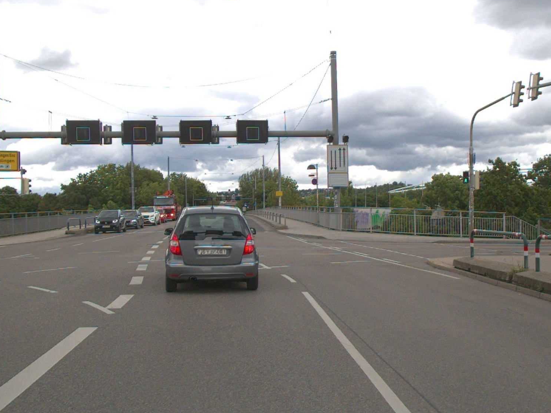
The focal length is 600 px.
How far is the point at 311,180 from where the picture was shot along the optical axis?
4033 cm

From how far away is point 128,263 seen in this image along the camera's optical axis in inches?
688

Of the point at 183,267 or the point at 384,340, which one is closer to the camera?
the point at 384,340

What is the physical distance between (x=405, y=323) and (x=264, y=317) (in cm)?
198

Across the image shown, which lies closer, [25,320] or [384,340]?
[384,340]

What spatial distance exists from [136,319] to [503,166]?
31529mm

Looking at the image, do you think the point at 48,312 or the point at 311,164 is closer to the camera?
the point at 48,312

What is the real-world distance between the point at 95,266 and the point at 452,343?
40.6 ft

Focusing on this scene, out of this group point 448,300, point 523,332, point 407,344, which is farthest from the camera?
point 448,300

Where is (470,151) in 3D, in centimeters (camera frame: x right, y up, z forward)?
(955, 256, 2878)

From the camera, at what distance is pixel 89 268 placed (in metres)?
16.2

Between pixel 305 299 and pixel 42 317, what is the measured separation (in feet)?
13.6

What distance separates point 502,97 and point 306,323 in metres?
21.3

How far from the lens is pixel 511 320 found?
27.0 ft

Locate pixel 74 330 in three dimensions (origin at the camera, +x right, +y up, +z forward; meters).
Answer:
(-2.61, -1.53, 7.87)

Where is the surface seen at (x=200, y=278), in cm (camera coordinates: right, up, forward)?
(-131, -119, 1043)

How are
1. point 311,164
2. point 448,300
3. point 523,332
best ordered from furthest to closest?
point 311,164 → point 448,300 → point 523,332

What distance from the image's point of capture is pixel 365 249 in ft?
73.1

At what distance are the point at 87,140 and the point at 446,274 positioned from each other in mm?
25525

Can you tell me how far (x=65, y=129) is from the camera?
34965 millimetres

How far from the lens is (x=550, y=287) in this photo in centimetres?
1027

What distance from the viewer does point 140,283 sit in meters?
12.5

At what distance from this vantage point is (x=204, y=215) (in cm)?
1068
